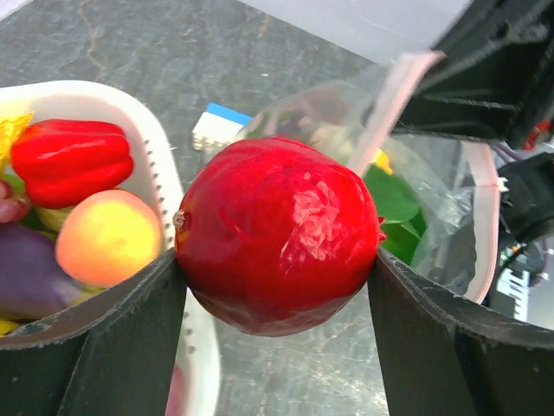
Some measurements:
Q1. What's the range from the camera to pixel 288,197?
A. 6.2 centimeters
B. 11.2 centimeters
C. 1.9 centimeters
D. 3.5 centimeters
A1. B. 11.2 centimeters

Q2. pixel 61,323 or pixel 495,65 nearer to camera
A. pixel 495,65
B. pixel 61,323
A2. B. pixel 61,323

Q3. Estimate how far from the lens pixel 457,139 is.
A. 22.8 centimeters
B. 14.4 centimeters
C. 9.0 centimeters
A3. A. 22.8 centimeters

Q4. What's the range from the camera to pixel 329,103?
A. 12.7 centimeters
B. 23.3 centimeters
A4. B. 23.3 centimeters

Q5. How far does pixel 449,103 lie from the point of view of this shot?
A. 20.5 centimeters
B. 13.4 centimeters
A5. A. 20.5 centimeters

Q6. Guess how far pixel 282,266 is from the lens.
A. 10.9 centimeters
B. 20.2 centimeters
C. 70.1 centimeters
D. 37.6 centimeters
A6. A. 10.9 centimeters

